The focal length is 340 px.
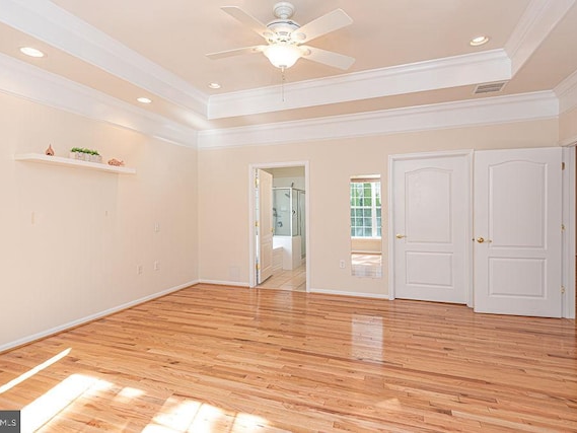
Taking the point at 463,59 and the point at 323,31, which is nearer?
the point at 323,31

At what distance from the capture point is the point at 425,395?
2.41 m

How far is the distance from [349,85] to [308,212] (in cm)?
197

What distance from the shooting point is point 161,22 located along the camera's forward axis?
118 inches

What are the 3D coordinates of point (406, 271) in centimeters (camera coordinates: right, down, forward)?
(171, 80, 498)

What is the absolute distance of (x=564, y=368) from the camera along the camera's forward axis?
2849mm

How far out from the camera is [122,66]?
136 inches

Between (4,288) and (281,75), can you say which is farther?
(281,75)

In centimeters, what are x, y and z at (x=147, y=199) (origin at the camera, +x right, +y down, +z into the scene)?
(-205, -25, 480)

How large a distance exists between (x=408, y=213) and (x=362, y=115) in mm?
1572

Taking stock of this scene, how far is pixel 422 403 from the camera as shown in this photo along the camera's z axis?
2321 mm

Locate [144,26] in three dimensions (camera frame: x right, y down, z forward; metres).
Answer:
(-1.32, -1.74, 3.04)

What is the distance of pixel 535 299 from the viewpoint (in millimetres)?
4231

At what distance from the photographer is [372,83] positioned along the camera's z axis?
4183 mm

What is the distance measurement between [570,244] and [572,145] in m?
1.18

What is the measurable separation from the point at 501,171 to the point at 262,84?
3.23 meters

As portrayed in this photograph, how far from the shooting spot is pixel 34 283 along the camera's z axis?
3317 millimetres

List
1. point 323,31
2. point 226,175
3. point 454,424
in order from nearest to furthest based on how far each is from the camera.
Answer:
point 454,424 < point 323,31 < point 226,175

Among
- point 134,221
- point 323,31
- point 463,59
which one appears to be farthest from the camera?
point 134,221

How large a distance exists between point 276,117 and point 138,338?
135 inches

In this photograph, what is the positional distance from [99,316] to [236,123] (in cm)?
334

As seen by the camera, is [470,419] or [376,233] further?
[376,233]

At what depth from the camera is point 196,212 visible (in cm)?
593
